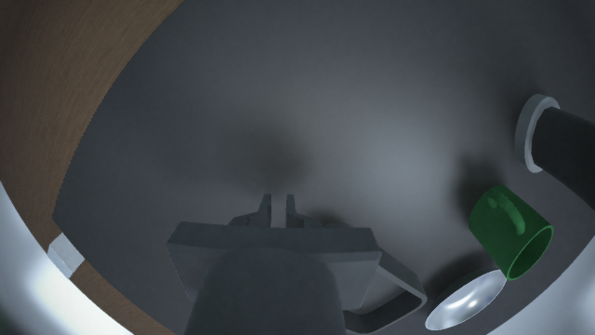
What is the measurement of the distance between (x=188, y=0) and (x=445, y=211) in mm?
308

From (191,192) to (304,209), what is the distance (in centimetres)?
10.8

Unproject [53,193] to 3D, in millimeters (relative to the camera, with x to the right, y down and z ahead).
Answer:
(-2487, 261, 1378)

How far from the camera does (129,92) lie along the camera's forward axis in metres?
0.161

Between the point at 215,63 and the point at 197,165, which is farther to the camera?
the point at 197,165

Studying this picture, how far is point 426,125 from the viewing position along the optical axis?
17.0cm

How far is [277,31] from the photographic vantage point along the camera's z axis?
14.5 centimetres

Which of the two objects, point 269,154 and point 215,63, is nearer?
point 215,63

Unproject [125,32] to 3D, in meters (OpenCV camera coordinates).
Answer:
(-0.984, -0.772, 0.889)

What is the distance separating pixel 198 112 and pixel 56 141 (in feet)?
7.197

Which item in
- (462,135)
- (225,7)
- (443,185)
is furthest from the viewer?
(443,185)

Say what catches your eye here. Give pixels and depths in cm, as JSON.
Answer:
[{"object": "mug", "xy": [505, 234], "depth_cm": 14.9}, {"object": "bowl", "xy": [465, 298], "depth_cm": 27.5}]

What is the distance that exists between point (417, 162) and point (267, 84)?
0.142 metres

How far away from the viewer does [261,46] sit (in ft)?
0.491

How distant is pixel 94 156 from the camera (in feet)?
0.616

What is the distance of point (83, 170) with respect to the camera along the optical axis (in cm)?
19.6

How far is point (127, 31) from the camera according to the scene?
88.8cm

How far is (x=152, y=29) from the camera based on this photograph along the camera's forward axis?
90.0cm
